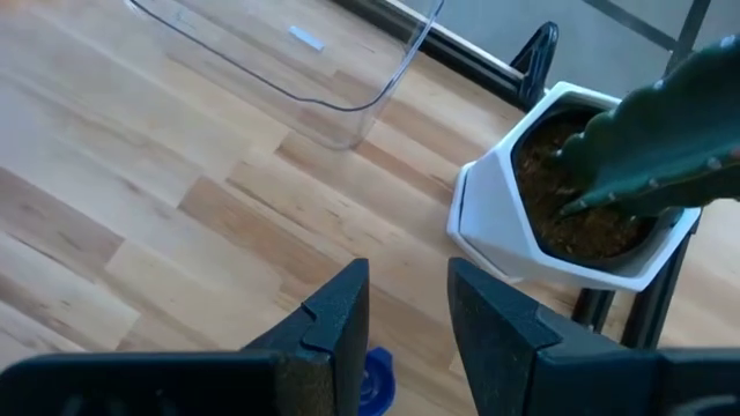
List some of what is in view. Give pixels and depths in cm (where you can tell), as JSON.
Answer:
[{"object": "clear basket", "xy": [348, 69]}, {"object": "green cactus", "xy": [659, 145], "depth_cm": 16.8}]

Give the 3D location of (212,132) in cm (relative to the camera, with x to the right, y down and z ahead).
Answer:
(-15.9, -7.4, 36.0)

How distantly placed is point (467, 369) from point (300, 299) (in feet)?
0.875

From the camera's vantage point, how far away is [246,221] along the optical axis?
1.133ft

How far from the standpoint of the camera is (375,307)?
0.343 m

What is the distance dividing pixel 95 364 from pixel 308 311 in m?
0.040

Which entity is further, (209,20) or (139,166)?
(209,20)

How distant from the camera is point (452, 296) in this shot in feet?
0.325

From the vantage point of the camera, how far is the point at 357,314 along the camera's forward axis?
0.251 feet

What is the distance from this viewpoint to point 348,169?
37.0cm

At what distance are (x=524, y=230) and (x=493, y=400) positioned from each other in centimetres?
17.3

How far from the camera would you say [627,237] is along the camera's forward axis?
9.90 inches

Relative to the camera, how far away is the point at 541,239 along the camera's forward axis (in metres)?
0.245

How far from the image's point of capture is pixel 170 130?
1.163ft

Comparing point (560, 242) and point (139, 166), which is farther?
point (139, 166)

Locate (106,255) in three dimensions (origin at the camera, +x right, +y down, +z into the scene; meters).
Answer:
(-0.235, 0.041, 0.322)

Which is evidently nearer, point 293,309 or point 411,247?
point 293,309

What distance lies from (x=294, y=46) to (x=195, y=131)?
134 millimetres
